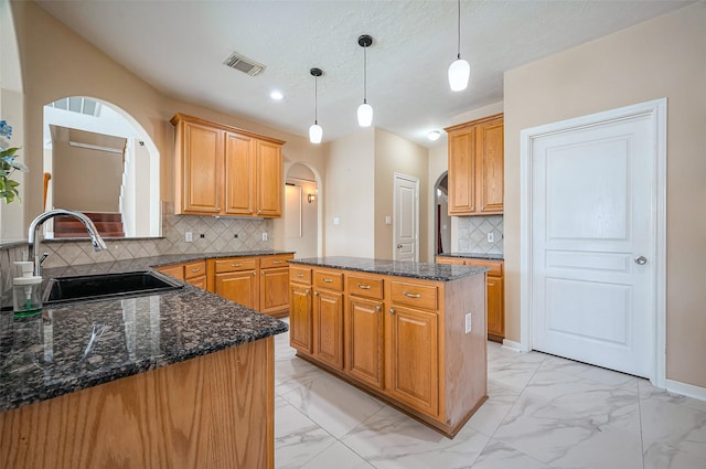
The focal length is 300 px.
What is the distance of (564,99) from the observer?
2.64m

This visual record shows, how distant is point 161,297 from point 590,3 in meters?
3.23

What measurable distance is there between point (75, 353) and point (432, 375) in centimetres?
163

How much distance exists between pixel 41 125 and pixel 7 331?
2.12 meters

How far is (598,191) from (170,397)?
3202 millimetres

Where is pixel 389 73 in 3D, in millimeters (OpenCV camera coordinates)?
(374, -1629, 3023)

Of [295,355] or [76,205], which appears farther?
[76,205]

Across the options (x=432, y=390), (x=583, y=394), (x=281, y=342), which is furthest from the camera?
(x=281, y=342)

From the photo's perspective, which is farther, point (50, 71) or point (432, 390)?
point (50, 71)

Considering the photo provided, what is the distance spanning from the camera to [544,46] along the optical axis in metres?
2.59

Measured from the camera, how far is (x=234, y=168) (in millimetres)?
3797

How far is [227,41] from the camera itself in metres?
2.55

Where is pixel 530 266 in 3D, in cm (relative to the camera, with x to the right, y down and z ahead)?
(169, 31, 286)

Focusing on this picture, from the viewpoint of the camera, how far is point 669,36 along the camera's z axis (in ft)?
7.16

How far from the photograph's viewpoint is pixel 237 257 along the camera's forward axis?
11.7ft

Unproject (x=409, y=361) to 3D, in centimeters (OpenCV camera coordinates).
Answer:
(36, 79, 187)

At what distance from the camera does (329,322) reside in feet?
7.83

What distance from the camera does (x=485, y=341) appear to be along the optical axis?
2078mm

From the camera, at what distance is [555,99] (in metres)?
2.69

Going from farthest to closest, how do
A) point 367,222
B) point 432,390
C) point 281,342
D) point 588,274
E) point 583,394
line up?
point 367,222, point 281,342, point 588,274, point 583,394, point 432,390

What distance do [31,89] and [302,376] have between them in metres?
2.87

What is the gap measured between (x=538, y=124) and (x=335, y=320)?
257 cm

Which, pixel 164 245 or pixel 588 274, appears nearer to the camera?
pixel 588 274
